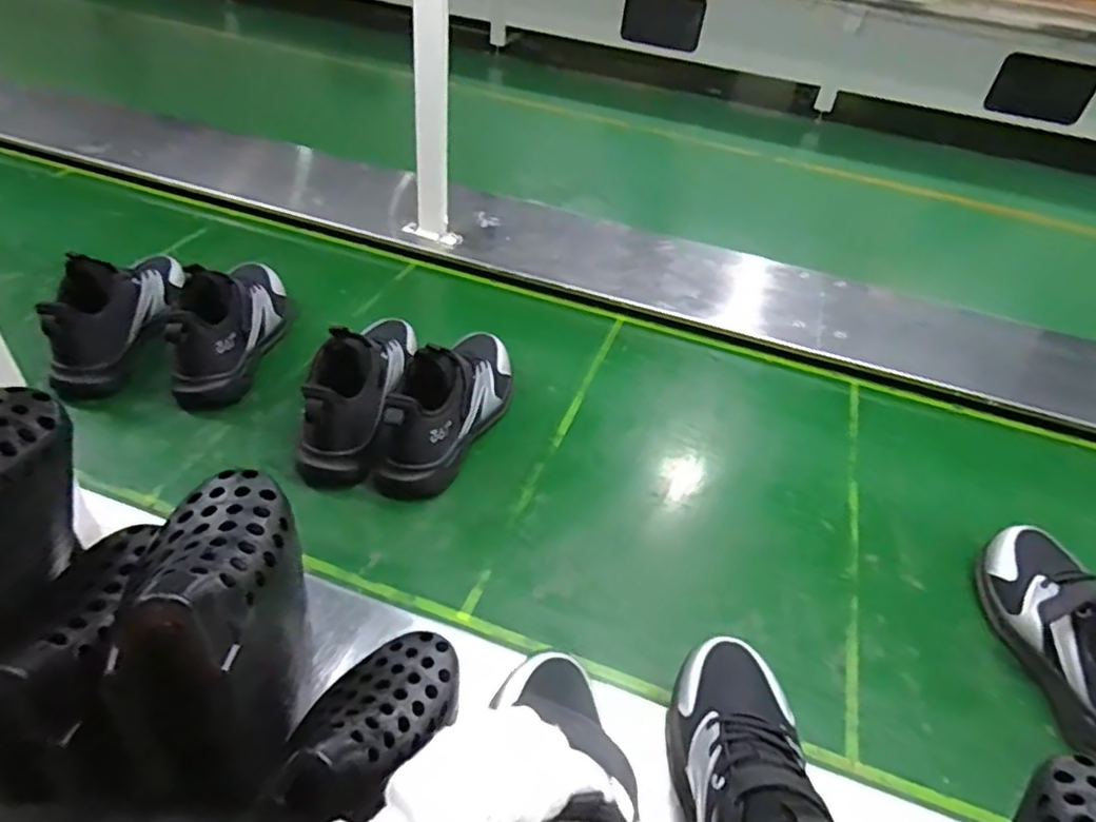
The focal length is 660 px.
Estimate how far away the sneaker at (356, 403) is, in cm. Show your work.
Edges: (379, 320), (314, 487)
Real size parallel to the image plane: about 20.1 cm
Size in the image = sqrt((379 - 314)^2 + (487 - 320)^2) = 179 px
Distance = focal length * real size / size in the image = 660 * 20.1 / 179 = 74.1 cm
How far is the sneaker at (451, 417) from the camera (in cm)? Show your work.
Edges: (488, 333), (393, 498)
Real size parallel to the image plane: about 20.8 cm
Size in the image = sqrt((488 - 393)^2 + (498 - 333)^2) = 190 px
Distance = focal length * real size / size in the image = 660 * 20.8 / 190 = 72.3 cm
